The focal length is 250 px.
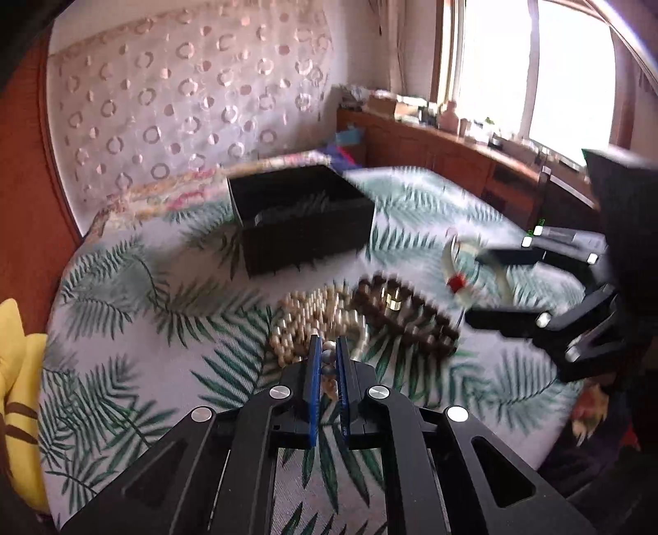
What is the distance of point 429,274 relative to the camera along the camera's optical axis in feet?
0.796

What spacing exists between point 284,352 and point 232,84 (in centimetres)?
208.4

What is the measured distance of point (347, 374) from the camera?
0.088 m

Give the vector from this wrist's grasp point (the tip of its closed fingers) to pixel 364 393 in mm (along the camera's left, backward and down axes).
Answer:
(-12, 53, 3)

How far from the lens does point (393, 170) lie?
46.3 cm

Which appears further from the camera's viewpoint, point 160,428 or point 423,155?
point 423,155

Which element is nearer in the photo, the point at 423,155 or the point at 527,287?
the point at 527,287

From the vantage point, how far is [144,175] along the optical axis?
147.4 cm

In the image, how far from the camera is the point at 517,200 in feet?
3.131

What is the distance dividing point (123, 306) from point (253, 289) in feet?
0.469

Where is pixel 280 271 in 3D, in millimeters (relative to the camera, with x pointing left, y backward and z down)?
(45, -237, -8)

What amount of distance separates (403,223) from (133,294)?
329 mm

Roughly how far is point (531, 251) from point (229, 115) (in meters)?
2.110

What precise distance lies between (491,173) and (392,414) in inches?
55.36

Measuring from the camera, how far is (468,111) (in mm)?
1305

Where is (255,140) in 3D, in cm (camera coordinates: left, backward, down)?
(60.7, -179.8, -115.4)

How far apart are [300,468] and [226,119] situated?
2138mm

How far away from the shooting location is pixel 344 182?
0.894ft

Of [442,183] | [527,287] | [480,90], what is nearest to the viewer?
[527,287]

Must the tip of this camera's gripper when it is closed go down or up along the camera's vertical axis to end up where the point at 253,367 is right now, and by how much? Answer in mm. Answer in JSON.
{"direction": "down", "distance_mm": 27}

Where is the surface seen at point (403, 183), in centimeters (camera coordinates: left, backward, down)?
(-13.4, -41.5, -17.3)

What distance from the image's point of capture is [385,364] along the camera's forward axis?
171 mm

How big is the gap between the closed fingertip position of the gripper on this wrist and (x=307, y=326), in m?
0.050

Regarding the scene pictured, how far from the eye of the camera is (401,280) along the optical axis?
0.234m

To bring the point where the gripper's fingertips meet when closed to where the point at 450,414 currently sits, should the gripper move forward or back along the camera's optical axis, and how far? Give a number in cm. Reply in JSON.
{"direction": "back", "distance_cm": 6.8}

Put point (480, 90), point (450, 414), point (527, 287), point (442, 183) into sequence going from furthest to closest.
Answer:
point (480, 90) → point (442, 183) → point (527, 287) → point (450, 414)
